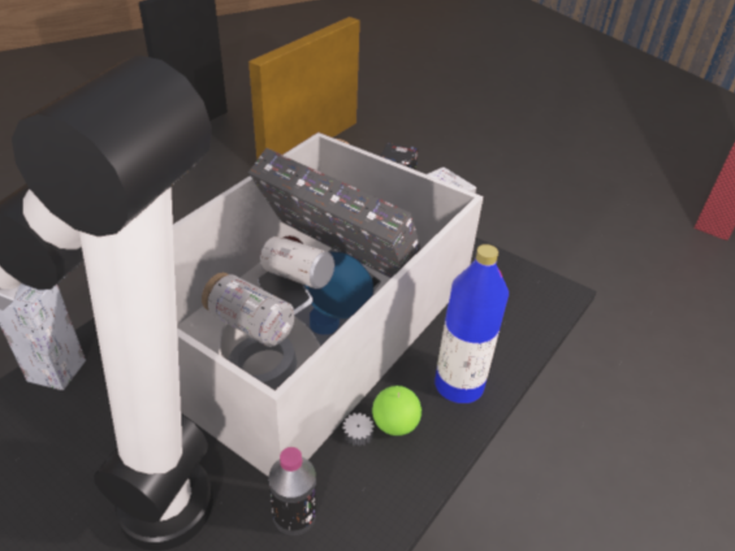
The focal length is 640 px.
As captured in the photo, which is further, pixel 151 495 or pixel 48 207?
pixel 151 495

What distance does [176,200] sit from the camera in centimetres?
270.7

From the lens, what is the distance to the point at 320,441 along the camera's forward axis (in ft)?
3.437

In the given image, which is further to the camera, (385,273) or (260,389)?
(385,273)

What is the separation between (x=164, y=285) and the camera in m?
0.603

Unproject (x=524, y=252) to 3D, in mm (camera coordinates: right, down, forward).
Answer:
(619, -90, 2539)

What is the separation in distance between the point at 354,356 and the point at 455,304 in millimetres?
180

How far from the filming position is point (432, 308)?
1.253 metres

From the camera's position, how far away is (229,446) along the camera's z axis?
1.038 metres

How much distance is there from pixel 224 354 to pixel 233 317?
0.304 ft

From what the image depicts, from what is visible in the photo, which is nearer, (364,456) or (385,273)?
(364,456)

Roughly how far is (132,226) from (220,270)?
75.9cm

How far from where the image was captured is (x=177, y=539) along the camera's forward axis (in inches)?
35.52

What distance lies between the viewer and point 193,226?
1.155 meters

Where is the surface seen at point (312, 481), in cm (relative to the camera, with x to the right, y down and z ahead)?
(-7.6, 28.5, 88.3)

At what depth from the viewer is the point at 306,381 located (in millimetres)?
905

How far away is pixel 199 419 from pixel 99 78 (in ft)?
2.275
